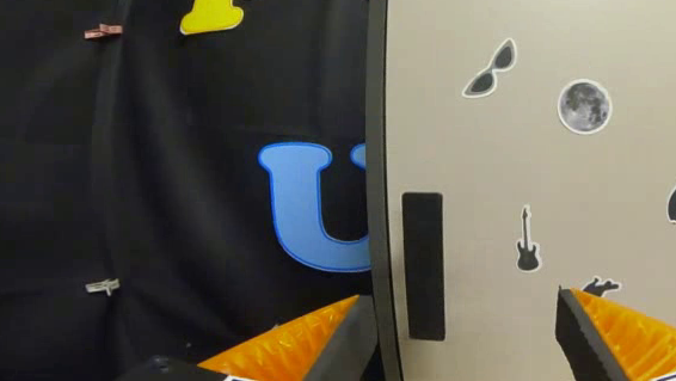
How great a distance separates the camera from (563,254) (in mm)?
279

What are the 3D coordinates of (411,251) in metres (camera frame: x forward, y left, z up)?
(0.324, -0.059, -0.059)

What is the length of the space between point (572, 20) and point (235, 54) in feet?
2.44

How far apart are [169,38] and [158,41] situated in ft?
0.12

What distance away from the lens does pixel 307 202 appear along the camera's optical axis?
0.83 meters

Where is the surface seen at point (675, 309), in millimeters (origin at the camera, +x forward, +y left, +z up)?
(246, -287, -146)

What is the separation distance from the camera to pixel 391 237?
1.077 feet

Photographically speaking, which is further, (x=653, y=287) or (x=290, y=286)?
(x=290, y=286)

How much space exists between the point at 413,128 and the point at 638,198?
0.20m

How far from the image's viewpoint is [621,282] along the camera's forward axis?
0.863ft

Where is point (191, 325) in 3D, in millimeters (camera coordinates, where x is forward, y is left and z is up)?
(961, 424, -421)

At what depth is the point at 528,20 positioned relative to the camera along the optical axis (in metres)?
0.26

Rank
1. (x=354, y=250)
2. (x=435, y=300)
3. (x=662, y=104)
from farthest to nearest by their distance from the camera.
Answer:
(x=354, y=250) → (x=435, y=300) → (x=662, y=104)

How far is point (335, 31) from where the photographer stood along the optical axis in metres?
0.77

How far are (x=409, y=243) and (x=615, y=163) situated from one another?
187 mm

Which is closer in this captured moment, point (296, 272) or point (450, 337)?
point (450, 337)

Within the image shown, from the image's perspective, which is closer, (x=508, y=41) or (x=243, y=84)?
(x=508, y=41)

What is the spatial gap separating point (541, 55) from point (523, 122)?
6.5 cm

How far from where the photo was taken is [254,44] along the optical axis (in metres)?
0.81

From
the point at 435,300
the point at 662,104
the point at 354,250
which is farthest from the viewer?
the point at 354,250

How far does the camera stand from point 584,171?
0.26m

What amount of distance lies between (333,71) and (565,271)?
650mm

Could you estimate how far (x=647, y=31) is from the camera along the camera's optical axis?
8.61 inches
